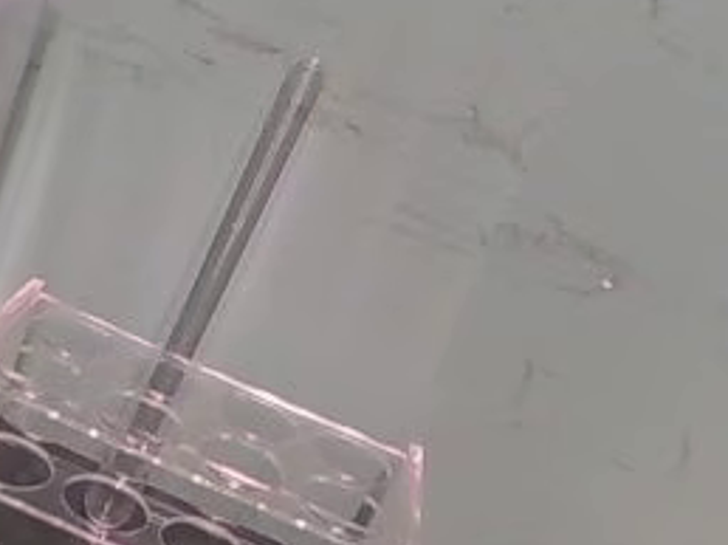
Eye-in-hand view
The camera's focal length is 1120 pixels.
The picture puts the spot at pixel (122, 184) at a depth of 40 cm.
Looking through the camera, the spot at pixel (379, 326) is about 41 cm away.
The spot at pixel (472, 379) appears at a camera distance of 41 cm.
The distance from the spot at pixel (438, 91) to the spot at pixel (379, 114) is 2 cm.
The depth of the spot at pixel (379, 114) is 39 cm.
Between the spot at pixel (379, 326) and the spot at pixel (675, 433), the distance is 11 cm.
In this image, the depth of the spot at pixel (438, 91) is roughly 38 cm.
